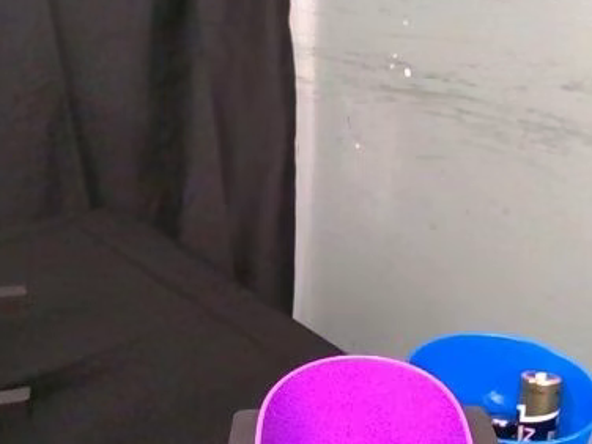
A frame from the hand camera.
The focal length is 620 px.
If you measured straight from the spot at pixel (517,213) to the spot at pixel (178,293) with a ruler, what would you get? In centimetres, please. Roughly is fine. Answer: 39 centimetres
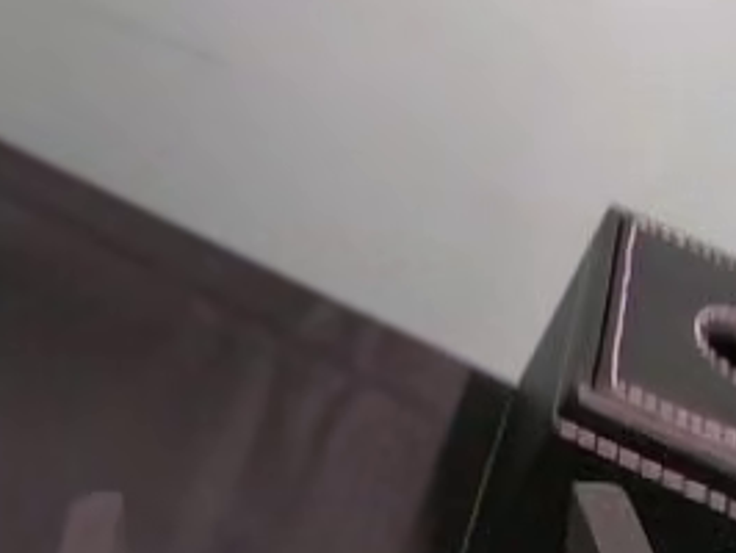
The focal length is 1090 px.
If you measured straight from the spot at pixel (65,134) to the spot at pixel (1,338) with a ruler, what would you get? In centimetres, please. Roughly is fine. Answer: 47 centimetres
